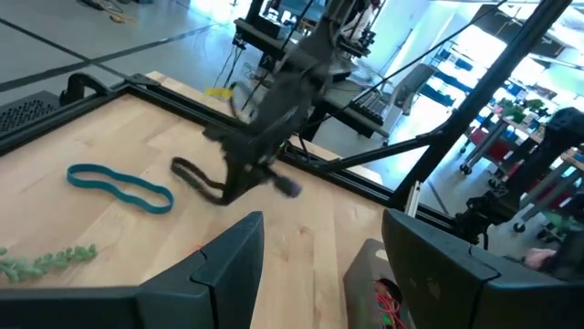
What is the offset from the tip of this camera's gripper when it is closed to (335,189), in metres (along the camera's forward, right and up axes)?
(0.640, 0.093, -0.036)

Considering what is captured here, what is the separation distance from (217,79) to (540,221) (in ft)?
14.201

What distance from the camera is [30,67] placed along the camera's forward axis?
6.772 feet

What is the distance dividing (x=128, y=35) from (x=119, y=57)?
67.9 cm

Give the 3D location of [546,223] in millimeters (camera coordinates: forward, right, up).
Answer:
(3656, 3146, -696)

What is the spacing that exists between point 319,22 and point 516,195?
2.204ft

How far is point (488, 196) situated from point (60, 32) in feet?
11.448

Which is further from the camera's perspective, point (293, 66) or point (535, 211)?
point (535, 211)

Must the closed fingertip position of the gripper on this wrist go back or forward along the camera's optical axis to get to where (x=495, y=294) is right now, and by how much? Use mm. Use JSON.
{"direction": "back", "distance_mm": 56}

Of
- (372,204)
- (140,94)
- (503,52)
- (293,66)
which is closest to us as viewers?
(293,66)

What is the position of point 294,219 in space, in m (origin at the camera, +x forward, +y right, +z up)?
(0.582, 0.000, -0.102)

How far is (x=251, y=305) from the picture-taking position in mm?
87

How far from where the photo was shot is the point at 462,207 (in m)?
3.355

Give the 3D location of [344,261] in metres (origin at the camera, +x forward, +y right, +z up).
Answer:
(0.548, 0.093, -0.174)

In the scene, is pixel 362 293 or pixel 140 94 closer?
pixel 362 293

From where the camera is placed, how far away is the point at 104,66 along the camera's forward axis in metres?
2.516

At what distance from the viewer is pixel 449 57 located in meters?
4.280

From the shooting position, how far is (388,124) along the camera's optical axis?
119.8 cm

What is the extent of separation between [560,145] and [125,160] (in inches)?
35.45

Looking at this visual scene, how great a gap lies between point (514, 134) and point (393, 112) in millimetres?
4045

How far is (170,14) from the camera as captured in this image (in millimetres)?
4661

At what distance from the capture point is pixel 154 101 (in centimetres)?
69.1

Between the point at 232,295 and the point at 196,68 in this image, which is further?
the point at 196,68

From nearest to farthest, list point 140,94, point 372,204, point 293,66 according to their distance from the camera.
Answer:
1. point 293,66
2. point 140,94
3. point 372,204

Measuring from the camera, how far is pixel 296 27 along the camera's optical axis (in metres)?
1.161

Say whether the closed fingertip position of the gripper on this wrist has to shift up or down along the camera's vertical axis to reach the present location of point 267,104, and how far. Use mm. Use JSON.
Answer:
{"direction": "up", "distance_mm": 100}

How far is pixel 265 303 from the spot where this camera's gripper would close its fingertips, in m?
0.347
